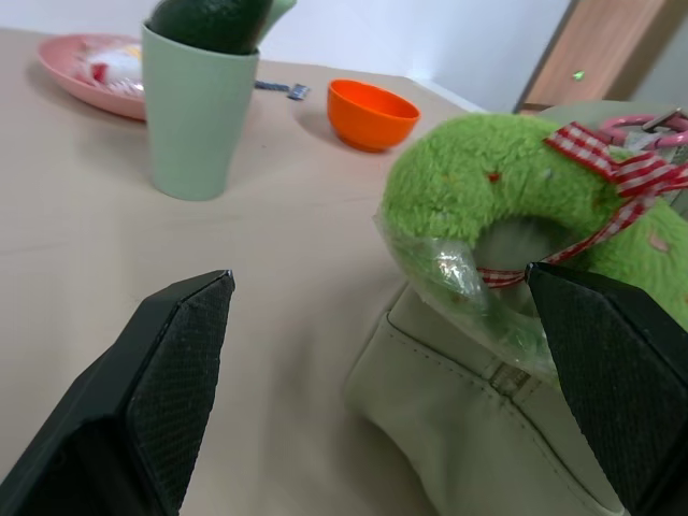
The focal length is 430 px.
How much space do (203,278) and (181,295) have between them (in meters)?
0.014

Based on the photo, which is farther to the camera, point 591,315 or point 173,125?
point 173,125

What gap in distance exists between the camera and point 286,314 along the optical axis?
24.2cm

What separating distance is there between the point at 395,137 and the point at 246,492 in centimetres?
38.1

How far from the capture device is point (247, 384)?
0.199m

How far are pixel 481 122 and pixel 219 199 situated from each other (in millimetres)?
241

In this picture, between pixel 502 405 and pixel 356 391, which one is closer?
pixel 502 405

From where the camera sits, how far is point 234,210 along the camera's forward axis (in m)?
0.309

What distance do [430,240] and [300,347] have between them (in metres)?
0.137

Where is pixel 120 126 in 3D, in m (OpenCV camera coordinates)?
(-0.188, -0.111, 0.353)

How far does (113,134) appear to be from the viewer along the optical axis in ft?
1.113

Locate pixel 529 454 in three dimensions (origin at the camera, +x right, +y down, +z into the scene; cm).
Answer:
(5.7, 6.1, 12.9)

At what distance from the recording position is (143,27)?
0.232 meters

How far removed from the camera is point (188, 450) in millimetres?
72

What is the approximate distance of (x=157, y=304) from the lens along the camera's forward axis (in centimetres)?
7.6

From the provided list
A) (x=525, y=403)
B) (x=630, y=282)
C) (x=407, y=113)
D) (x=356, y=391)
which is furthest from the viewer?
(x=407, y=113)

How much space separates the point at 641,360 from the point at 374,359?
115 millimetres

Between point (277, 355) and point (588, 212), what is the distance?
161 mm

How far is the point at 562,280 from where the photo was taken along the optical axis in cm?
8.8

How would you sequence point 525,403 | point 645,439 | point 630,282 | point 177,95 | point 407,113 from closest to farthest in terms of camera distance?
point 645,439 → point 630,282 → point 525,403 → point 177,95 → point 407,113

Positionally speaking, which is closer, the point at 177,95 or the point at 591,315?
the point at 591,315

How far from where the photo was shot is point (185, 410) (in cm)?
7.2

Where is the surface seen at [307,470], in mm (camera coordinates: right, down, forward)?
(-15, 89, 175)
